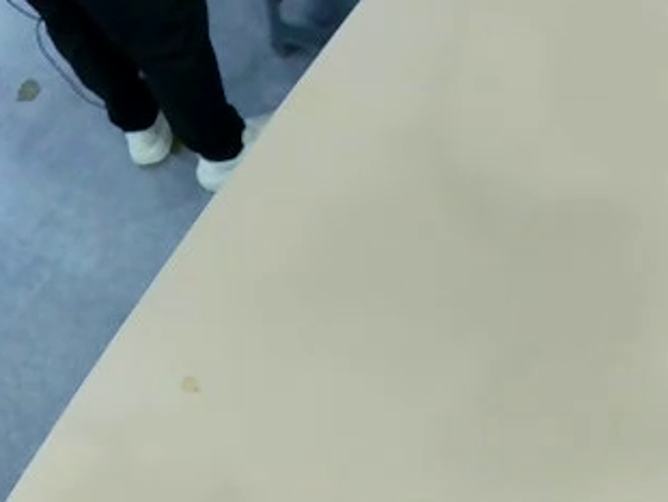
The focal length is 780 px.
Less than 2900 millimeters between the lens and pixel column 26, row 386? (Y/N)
Y

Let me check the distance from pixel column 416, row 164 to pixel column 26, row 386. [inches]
Just about 52.5 inches.

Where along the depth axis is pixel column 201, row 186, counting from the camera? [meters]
1.930 meters or so.

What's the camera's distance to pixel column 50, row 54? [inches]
It's about 88.6 inches away.

